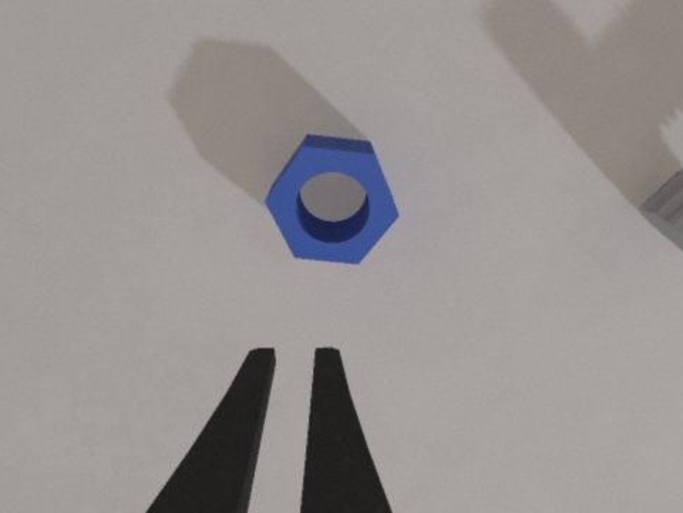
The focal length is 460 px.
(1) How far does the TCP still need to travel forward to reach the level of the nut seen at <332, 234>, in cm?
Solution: 5.2 centimeters
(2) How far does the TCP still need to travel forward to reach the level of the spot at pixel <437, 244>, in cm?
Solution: 6.3 centimeters
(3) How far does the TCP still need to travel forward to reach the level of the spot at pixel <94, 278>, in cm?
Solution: 6.1 centimeters
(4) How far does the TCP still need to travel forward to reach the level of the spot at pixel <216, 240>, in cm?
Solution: 6.2 centimeters
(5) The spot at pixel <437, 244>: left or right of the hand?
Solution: Right
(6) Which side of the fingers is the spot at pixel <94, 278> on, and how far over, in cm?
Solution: Left 7.4 centimeters
